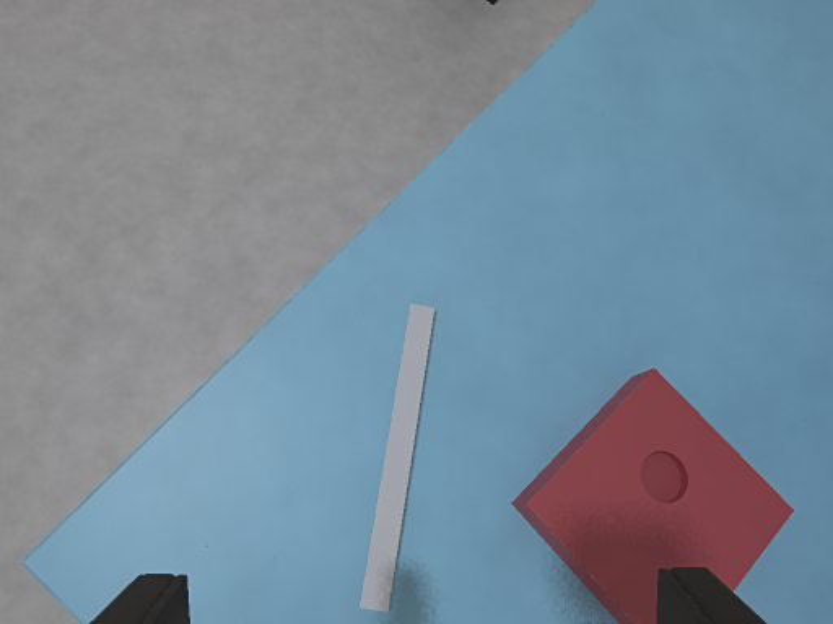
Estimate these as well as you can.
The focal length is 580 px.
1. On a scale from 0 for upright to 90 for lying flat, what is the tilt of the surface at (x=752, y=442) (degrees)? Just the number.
90
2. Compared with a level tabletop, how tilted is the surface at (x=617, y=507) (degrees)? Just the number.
0
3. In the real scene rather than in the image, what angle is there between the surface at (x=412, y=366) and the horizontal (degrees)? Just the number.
0
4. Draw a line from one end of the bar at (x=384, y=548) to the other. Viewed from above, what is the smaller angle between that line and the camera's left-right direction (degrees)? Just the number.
81
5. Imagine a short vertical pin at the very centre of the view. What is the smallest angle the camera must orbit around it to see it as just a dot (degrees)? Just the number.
19
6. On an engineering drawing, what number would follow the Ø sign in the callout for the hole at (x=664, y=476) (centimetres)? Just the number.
2.6
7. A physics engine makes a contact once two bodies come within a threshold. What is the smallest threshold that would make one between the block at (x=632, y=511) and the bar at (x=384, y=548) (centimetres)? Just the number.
5.7
